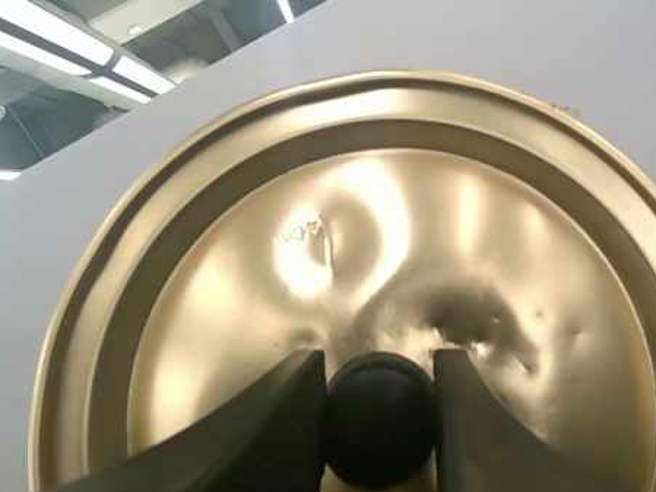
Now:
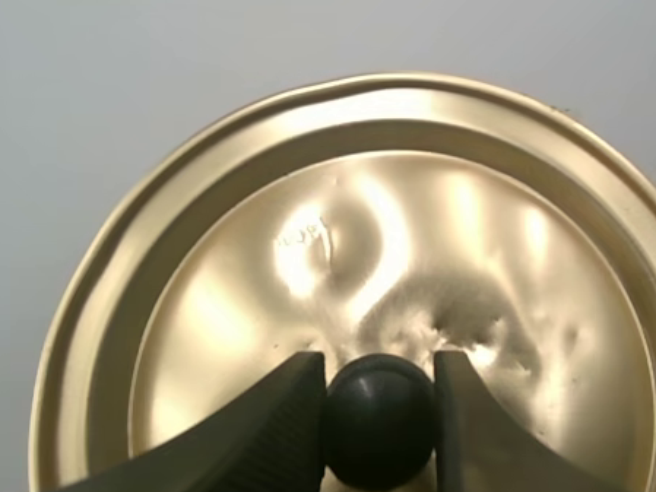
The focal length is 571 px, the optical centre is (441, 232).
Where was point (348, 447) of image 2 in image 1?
on the gripper
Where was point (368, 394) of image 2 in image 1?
moved
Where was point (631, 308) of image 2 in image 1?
moved
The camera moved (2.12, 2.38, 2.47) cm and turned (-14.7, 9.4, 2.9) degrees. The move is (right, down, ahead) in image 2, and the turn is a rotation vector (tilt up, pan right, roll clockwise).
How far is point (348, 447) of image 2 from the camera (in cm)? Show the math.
Same point in image 1: it moves with the camera, so can't triangulate
Depth by eye: about 11.8 cm
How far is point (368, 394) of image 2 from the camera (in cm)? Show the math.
Same point in image 1: it moved, so can't triangulate
Depth by eye: about 11.9 cm
